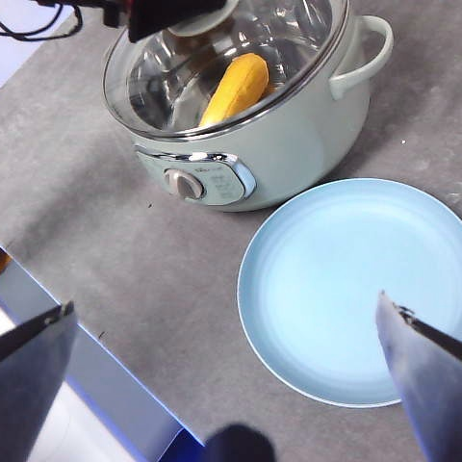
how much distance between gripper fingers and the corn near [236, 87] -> ~35 centimetres
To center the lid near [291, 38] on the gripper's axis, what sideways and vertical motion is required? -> 7 centimetres to the right and 9 centimetres up
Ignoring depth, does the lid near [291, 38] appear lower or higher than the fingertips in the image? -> higher
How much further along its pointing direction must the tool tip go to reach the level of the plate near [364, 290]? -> ~22 centimetres
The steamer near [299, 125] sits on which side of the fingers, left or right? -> right
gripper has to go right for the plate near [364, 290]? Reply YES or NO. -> YES
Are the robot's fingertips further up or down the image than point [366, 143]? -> down
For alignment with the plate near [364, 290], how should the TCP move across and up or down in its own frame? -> 12 centimetres to the right and 11 centimetres down
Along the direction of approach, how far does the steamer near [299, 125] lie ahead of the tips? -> ~25 centimetres
